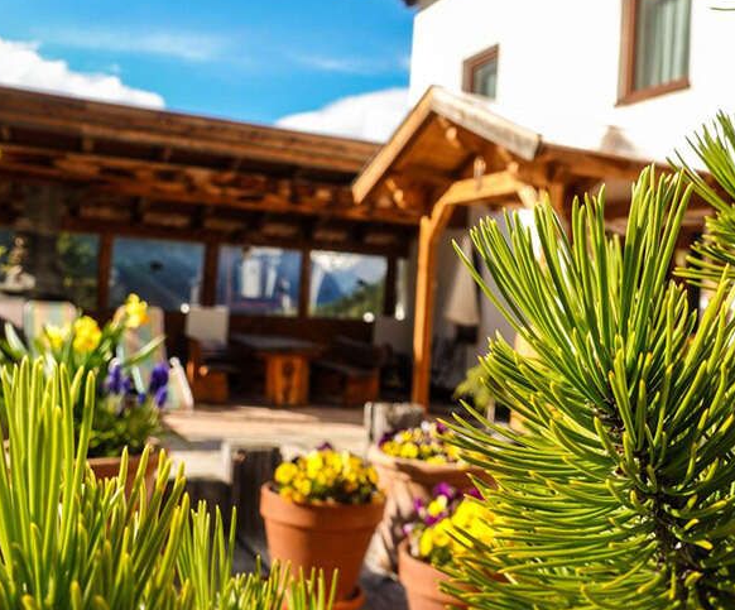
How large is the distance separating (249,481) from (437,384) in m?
7.48

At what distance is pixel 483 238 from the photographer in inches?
21.9

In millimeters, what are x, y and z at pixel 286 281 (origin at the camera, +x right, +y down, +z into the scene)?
(-3877, -1169, 34865)

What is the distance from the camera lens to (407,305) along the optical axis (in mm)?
14317

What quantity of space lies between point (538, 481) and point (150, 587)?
288 millimetres

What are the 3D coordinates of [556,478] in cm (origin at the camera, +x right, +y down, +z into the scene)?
(14, 13, 56)

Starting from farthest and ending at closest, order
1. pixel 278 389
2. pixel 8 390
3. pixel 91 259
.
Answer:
pixel 91 259
pixel 278 389
pixel 8 390

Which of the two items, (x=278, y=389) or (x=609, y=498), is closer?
(x=609, y=498)

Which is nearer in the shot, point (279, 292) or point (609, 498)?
point (609, 498)

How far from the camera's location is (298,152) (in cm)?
1056

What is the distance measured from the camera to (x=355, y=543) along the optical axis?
3.81 m

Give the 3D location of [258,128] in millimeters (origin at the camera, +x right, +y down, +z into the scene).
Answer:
(-1553, -2519, 10277)

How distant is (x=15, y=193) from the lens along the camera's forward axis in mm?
12956

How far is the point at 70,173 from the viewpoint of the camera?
10940mm

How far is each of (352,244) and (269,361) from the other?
156 inches

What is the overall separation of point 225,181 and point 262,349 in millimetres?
2596

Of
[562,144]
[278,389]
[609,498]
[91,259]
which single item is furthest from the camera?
[91,259]

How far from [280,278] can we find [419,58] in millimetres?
19615

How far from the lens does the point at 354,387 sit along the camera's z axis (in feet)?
38.5

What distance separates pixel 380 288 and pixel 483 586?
1555 centimetres

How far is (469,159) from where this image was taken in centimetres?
789

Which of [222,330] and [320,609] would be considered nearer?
[320,609]

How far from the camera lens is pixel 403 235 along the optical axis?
14773 mm
